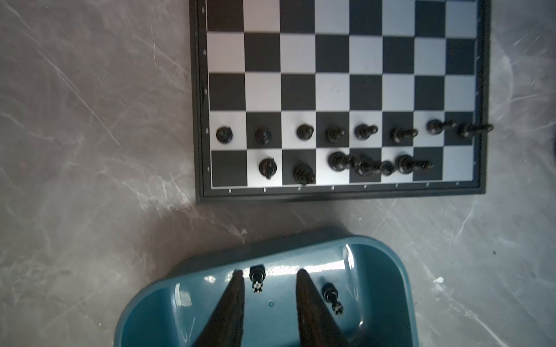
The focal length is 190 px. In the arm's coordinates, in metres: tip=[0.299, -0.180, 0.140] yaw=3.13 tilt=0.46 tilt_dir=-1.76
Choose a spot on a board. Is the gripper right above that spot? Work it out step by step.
Board: at (331, 60)
Spot straight below the gripper: (259, 216)
Offset right in the picture: about 0.073 m
Offset up in the picture: about 0.155 m
Picture right, in the arm's axes = (cos(yaw), sin(yaw)) = (cos(3.13), sin(3.13)) = (-1.000, 0.012)
Picture up, in the arm's axes = (-sin(yaw), cos(yaw)) = (-0.012, -1.000)
Move = offset right * picture right + offset up * picture up = 0.073 * (-1.000, 0.012) + 0.155 * (-0.012, -1.000) = (-0.075, -0.154) m
New position = tip + move = (0.299, -0.180) + (-0.075, -0.154) = (0.224, -0.334) m
Distance to move = sqrt((-0.075)^2 + (-0.154)^2) = 0.171 m
Lined up (within 0.02 m)? 0.171 >= 0.02, so no
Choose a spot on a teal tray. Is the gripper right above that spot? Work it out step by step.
Teal tray: at (391, 270)
Spot straight below the gripper: (259, 216)
Offset right in the picture: about 0.115 m
Offset up in the picture: about -0.034 m
Picture right, in the arm's axes = (cos(yaw), sin(yaw)) = (cos(3.13), sin(3.13)) = (-1.000, 0.012)
Picture up, in the arm's axes = (-sin(yaw), cos(yaw)) = (-0.012, -1.000)
Move = offset right * picture right + offset up * picture up = 0.115 * (-1.000, 0.012) + (-0.034) * (-0.012, -1.000) = (-0.115, 0.035) m
New position = tip + move = (0.299, -0.180) + (-0.115, 0.035) = (0.184, -0.145) m
Distance to move = sqrt((-0.115)^2 + 0.035^2) = 0.120 m
Lined up (within 0.02 m)? 0.120 >= 0.02, so no
